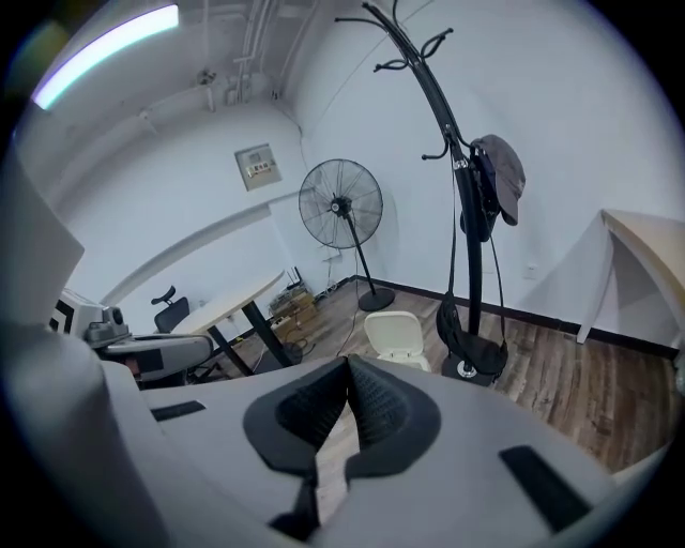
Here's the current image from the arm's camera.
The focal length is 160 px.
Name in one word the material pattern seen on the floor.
Woodgrain
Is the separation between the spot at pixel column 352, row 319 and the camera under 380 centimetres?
yes
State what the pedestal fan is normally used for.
Moving air to cool a room
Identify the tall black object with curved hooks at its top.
It is a coat rack.
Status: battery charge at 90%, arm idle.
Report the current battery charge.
The battery charge is at 90%.
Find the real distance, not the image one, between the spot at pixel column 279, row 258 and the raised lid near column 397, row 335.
202 centimetres
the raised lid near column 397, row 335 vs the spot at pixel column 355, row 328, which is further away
the spot at pixel column 355, row 328
